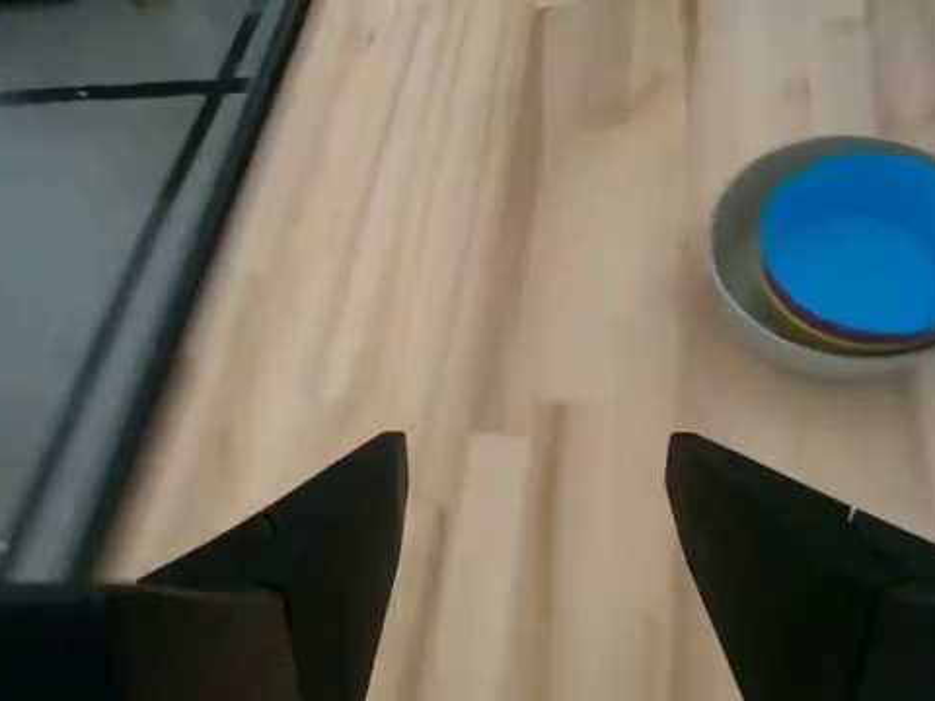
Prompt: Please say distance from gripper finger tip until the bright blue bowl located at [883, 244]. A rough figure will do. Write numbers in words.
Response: Thirty-five centimetres

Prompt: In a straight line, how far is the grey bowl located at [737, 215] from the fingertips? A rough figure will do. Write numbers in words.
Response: Thirty-four centimetres

